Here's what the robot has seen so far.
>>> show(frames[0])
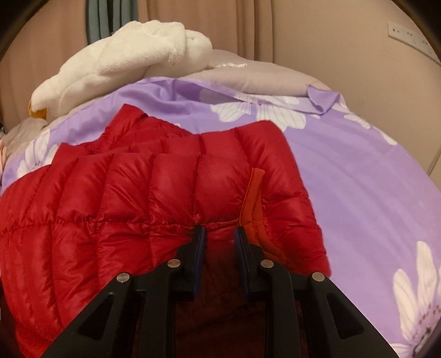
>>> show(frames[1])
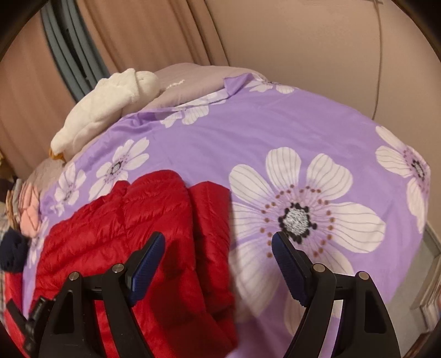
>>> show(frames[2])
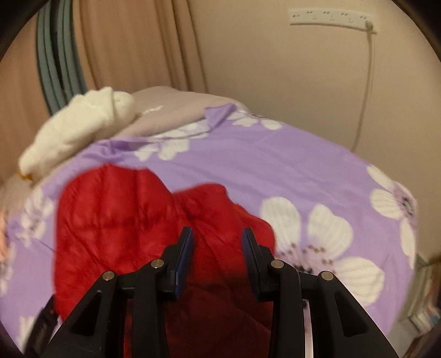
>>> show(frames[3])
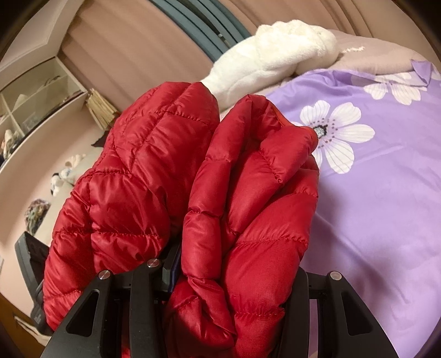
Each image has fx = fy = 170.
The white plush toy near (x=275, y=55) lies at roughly 0.371 m from the camera.
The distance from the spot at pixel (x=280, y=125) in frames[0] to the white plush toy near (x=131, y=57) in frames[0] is 0.324 m.
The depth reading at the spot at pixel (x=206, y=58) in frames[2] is 1.142 m.
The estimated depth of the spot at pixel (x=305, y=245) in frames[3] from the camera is 0.066 m.
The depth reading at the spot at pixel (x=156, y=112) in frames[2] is 0.467 m.
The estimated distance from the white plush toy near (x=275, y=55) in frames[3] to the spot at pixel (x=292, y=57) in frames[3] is 0.052 m.
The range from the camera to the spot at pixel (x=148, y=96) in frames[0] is 0.245 m.
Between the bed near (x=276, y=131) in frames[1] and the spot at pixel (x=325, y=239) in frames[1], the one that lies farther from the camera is the bed near (x=276, y=131) in frames[1].
